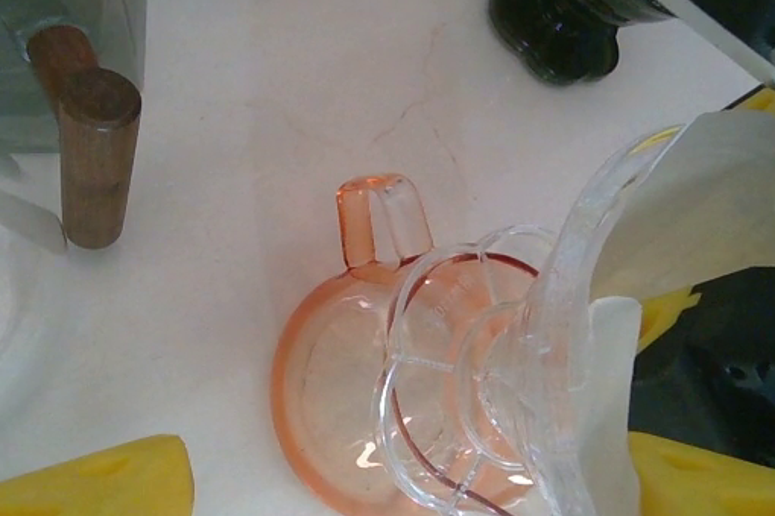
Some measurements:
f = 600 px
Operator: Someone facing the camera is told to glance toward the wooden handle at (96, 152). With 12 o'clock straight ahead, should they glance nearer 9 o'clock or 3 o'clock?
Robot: 3 o'clock
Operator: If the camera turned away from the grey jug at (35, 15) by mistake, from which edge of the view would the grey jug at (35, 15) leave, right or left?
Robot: left
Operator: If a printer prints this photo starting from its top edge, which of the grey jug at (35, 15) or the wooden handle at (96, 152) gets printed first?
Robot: the grey jug
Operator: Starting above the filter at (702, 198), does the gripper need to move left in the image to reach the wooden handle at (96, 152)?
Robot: yes
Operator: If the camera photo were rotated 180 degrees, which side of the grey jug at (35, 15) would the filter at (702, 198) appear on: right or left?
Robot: left
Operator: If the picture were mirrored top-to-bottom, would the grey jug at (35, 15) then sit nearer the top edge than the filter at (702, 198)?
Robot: no
